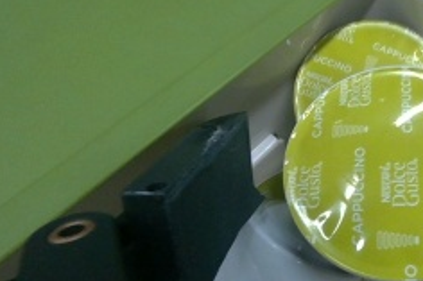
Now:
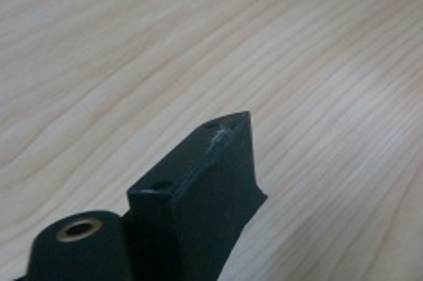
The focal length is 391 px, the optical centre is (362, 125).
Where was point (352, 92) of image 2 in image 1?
out of view
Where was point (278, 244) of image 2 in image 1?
out of view
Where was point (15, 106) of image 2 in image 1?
out of view
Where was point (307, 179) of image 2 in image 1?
out of view
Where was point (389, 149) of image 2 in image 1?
out of view
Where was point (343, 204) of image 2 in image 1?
out of view
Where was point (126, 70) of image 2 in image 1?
out of view
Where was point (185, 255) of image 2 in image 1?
on the gripper
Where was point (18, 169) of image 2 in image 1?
out of view
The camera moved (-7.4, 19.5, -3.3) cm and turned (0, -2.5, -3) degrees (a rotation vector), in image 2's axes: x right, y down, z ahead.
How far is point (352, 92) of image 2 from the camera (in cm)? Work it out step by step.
In image 1: out of view, so can't triangulate
Estimated depth ≈ 14.7 cm
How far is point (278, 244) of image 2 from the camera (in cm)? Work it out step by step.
In image 1: out of view, so can't triangulate
Estimated depth ≈ 11.6 cm
